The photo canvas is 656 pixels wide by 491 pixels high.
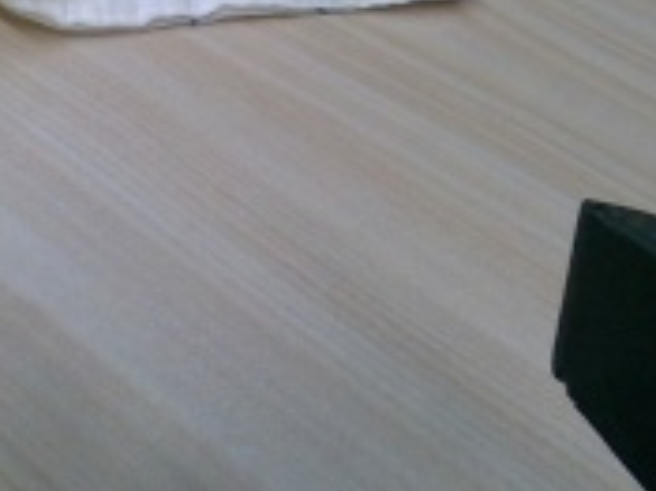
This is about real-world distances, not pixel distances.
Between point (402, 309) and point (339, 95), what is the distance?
6.0cm

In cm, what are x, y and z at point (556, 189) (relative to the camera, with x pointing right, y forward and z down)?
(5.3, 21.0, -1.4)

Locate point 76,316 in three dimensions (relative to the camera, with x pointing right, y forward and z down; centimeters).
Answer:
(-5.0, 15.7, 1.4)

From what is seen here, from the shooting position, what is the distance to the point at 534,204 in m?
0.205

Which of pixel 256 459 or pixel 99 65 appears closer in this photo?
pixel 256 459

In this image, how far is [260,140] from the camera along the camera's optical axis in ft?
0.634

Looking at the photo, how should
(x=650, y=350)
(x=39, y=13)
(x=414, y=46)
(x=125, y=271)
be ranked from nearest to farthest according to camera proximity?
(x=650, y=350)
(x=125, y=271)
(x=39, y=13)
(x=414, y=46)

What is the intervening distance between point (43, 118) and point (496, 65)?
12.2 centimetres

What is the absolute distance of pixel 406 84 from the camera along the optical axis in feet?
0.707

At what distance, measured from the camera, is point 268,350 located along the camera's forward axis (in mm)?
165

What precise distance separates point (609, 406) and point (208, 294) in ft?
0.295

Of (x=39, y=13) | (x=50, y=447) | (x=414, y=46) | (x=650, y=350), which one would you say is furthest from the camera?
(x=414, y=46)

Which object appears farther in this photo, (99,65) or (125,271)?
(99,65)

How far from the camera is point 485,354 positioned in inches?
7.05

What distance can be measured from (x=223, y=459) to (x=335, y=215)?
0.202 ft

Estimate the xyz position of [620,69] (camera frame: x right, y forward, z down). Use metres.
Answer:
(0.079, 0.241, -0.049)

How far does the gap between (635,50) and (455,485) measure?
0.145 metres

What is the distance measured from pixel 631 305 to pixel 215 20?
0.148 meters

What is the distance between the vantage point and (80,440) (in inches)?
5.73

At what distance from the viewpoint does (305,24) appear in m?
0.218

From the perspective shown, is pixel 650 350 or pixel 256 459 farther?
pixel 256 459

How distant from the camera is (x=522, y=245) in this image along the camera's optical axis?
0.646ft

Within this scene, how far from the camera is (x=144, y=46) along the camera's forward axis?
0.653 ft
